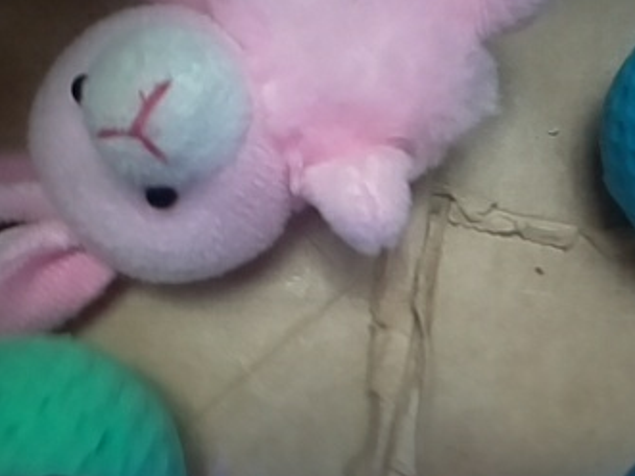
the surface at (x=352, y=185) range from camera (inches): 3.1
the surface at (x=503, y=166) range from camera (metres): 0.109
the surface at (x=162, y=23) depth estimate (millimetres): 75
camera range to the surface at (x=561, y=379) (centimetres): 10.5
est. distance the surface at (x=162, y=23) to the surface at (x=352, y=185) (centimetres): 2.9
